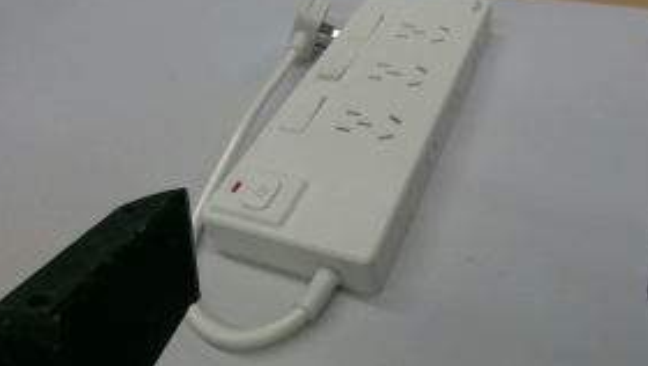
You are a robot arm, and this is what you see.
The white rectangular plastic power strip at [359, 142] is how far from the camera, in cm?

Approximately 24.6cm.

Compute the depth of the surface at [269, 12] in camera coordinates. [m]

Approximately 0.407m.

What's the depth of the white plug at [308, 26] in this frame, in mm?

Approximately 325mm.

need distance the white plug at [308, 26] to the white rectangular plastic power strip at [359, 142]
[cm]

Approximately 11.6cm.

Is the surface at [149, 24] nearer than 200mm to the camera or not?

No.

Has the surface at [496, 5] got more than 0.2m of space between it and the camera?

Yes.

